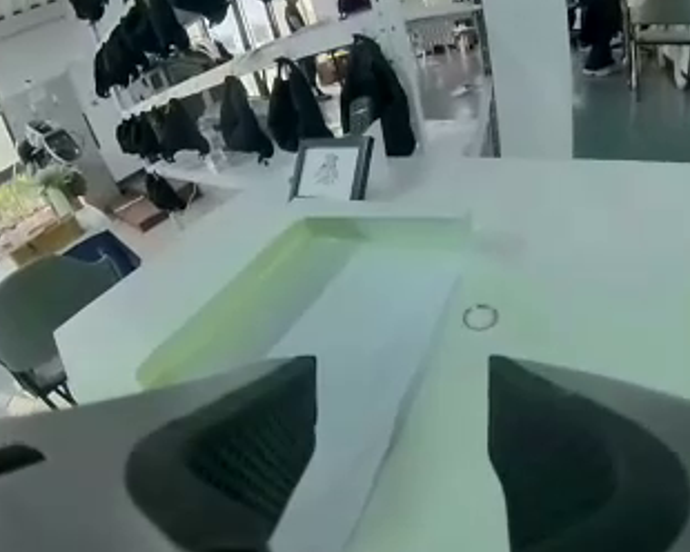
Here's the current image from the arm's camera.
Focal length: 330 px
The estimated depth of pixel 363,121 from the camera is 52 cm.
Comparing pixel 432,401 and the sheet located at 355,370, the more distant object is the sheet located at 355,370.
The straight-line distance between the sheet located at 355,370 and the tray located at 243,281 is 15 cm.
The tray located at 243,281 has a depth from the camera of 35 cm.
